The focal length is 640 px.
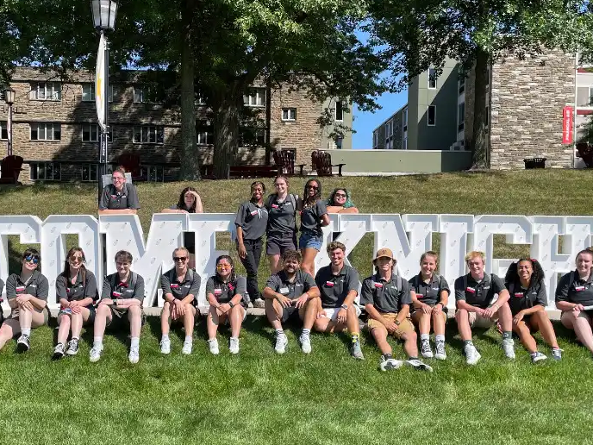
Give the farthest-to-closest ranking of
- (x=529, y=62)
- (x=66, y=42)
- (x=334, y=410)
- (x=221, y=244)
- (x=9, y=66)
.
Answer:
1. (x=529, y=62)
2. (x=9, y=66)
3. (x=66, y=42)
4. (x=221, y=244)
5. (x=334, y=410)

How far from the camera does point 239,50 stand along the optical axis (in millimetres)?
18204

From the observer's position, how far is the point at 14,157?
21.0 m

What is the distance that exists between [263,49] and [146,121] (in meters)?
26.0

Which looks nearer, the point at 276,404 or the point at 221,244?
the point at 276,404

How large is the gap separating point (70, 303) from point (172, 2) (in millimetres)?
11194

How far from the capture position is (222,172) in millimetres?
21076

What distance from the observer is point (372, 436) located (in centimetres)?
549

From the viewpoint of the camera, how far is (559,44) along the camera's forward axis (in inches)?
656

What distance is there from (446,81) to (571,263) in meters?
45.7

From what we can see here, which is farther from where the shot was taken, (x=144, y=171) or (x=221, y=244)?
(x=144, y=171)

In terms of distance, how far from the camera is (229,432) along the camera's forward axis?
5517mm

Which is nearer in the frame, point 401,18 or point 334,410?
point 334,410

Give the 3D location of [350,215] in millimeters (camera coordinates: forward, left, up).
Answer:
(8800, -720, 103)

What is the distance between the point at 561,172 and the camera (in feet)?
56.9

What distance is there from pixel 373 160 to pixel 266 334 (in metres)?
35.5

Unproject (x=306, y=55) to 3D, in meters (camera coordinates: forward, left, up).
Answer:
(18.02, -0.27, 4.70)

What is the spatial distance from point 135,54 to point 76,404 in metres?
15.9

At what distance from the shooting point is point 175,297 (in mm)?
7366

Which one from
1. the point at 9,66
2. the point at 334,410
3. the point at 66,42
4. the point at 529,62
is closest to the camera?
the point at 334,410

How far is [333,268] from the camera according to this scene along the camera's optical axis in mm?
7539

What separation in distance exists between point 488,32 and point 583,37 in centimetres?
225

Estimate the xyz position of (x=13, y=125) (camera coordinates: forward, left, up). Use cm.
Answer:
(4194, 1918, 656)
